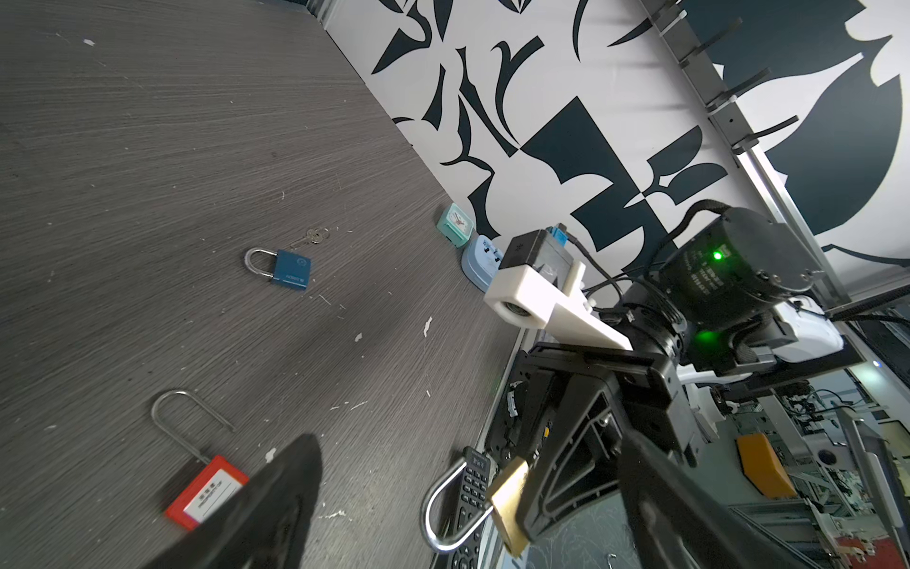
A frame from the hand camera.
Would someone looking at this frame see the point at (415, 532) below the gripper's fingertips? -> yes
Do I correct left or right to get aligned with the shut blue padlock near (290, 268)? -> left
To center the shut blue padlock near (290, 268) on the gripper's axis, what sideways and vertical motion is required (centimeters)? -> left 18.8 / down 6.4
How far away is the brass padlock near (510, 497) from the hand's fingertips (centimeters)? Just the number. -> 9.1
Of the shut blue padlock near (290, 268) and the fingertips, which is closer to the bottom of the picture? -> the fingertips
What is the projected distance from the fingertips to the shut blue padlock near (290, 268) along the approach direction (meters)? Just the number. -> 0.253
